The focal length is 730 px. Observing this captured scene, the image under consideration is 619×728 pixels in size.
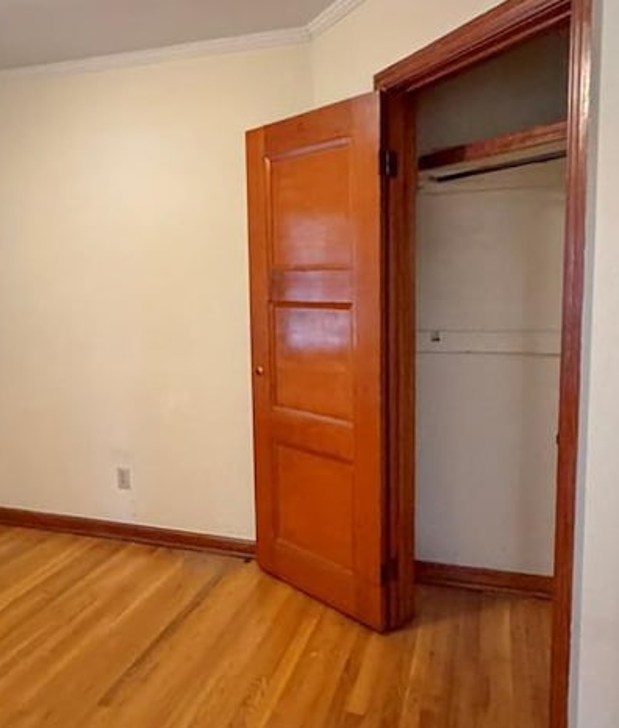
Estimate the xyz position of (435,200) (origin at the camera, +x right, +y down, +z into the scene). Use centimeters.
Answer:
(51, -65, 306)

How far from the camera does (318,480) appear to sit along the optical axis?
292 centimetres

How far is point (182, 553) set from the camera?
11.7ft

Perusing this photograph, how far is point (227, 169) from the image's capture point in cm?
337

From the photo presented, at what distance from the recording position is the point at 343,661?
249cm

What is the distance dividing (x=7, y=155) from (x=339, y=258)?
81.7 inches

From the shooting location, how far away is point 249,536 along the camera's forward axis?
3.51 metres

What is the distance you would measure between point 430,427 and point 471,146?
1146mm

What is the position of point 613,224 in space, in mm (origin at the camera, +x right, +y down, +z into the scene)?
(668, -303, 1655)

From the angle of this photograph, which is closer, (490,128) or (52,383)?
(490,128)

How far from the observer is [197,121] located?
3.40 m

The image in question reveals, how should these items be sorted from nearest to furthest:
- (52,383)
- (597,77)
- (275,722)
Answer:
(597,77) → (275,722) → (52,383)

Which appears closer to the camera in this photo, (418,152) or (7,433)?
(418,152)

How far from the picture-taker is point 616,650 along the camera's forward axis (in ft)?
5.40

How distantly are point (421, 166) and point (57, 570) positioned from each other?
2396mm

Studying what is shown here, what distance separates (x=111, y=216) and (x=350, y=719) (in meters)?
2.55

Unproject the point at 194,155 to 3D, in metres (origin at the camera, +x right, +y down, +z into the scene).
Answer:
(-0.52, -0.93, 3.42)

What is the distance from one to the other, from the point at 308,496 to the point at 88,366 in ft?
4.84

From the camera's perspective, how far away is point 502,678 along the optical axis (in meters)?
2.37

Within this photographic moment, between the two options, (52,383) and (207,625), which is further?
(52,383)

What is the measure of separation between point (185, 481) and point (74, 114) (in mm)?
1839

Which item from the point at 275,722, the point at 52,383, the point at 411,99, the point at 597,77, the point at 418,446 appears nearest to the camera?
the point at 597,77

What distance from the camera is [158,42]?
10.9 feet
